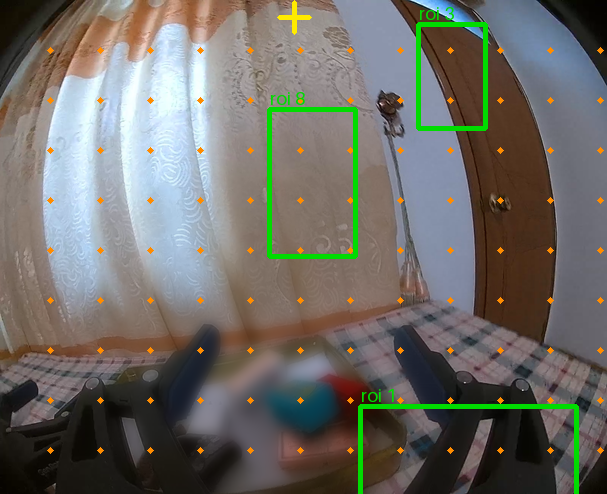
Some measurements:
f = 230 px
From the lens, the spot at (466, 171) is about 20.4 inches away.
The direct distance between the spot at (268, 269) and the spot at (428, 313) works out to 12.3 inches.
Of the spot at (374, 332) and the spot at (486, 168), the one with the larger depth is the spot at (486, 168).
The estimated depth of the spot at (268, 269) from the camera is 15.0 inches.
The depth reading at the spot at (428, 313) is 15.8 inches.
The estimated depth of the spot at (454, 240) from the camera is 20.8 inches.
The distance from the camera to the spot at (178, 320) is 14.6 inches.
